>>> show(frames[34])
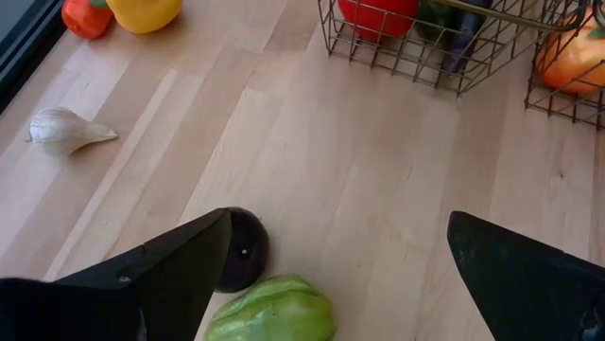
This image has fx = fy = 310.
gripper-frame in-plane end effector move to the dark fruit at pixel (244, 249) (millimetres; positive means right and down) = [-58, 81]
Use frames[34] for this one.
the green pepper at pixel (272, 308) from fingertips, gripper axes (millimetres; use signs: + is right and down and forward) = [-34, 110, 76]
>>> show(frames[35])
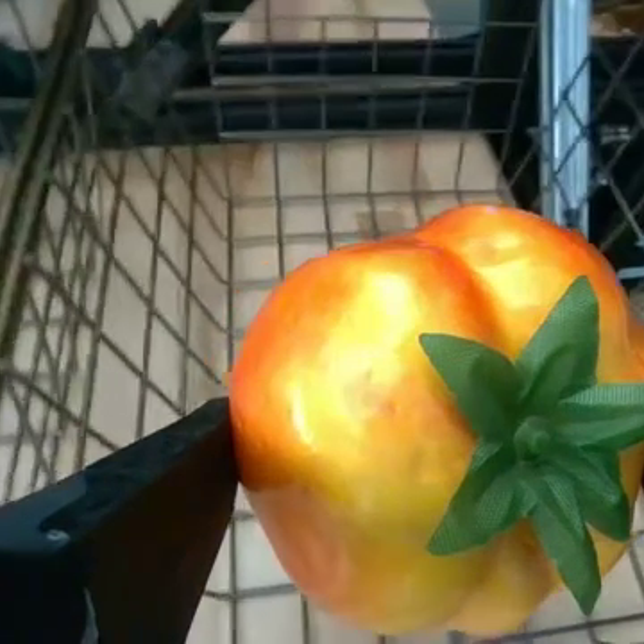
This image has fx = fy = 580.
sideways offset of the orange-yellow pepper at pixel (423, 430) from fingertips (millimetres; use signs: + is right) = -6
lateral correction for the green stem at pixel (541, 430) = right
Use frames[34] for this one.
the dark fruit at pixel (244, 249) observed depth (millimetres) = 237
